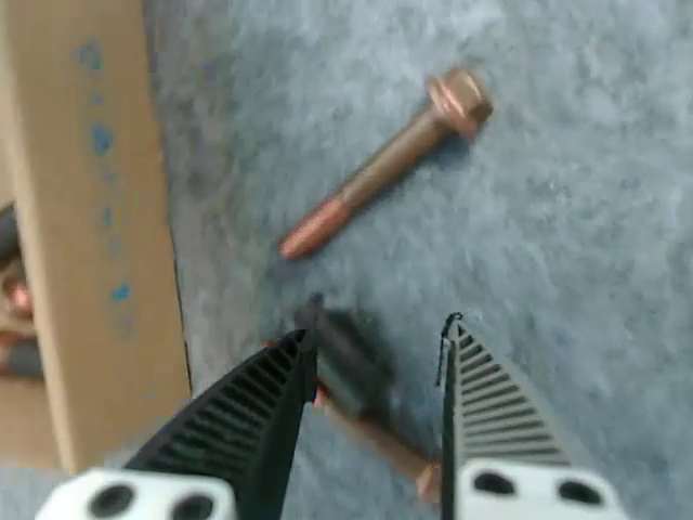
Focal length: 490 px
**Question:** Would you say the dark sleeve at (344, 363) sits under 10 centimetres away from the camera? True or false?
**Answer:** false

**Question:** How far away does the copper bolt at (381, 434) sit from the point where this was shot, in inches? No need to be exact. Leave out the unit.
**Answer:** 6

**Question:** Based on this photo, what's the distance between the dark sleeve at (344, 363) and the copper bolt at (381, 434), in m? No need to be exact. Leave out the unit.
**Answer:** 0.03

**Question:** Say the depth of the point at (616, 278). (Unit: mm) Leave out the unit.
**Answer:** 130

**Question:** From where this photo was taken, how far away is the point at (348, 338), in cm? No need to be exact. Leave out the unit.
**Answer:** 15

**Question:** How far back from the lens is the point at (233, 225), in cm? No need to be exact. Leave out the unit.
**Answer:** 17

